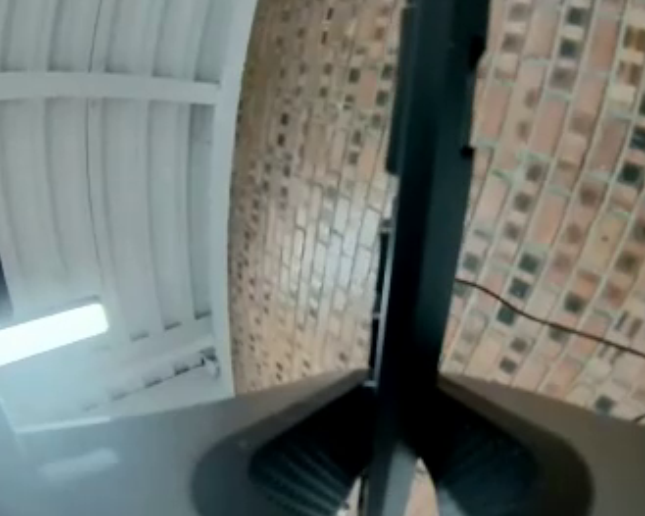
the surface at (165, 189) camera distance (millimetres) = 1679
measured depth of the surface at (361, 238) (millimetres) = 836
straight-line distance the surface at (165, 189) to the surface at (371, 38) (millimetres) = 1459
